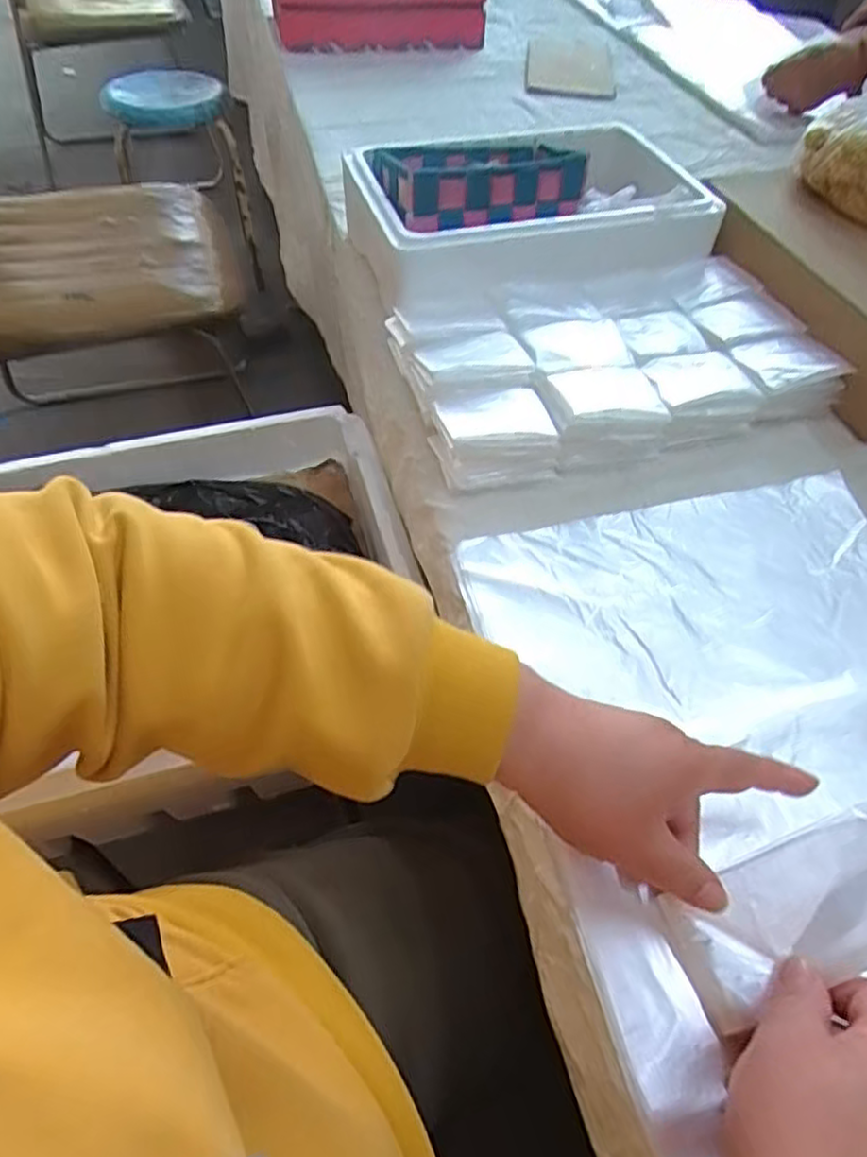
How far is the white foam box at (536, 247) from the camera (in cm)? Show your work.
Endpoints: (350, 240), (705, 185)
True size ≈ 35.4 cm
Size in pixels = √((705 − 350)² + (240 − 185)²) = 359 px
Focal length ≈ 690 px
Distance from the camera = focal length × true size ÷ size in pixels = 690 × 35.4 ÷ 359 = 68.0 cm
